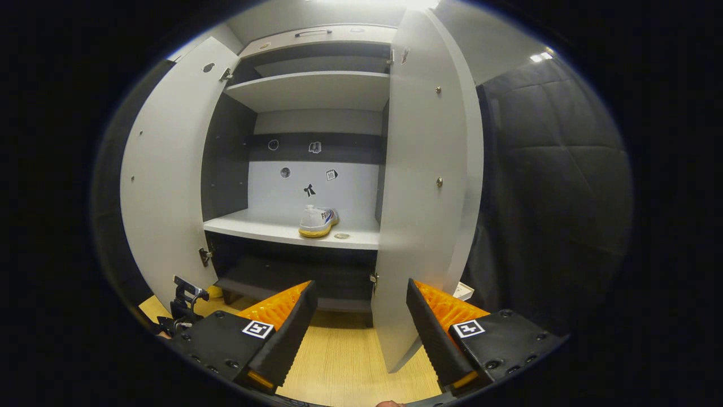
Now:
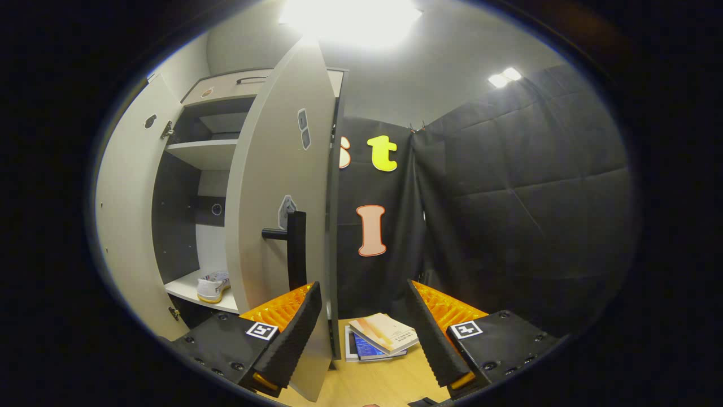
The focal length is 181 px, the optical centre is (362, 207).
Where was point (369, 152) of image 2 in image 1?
hidden
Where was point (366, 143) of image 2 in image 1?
hidden
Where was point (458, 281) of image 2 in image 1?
[508, 239]
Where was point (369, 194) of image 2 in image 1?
hidden
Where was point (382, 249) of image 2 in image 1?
hidden
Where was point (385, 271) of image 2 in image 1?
hidden
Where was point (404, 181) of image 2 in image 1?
hidden
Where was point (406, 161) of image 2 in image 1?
hidden
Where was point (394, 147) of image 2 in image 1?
hidden
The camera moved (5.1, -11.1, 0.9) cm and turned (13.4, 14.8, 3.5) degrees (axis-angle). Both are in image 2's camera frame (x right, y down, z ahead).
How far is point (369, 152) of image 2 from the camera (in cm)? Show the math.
In image 1: hidden, so can't triangulate
Depth by eye ≈ 103.6 cm
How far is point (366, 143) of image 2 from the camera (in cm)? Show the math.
In image 1: hidden, so can't triangulate
Depth by eye ≈ 103.7 cm
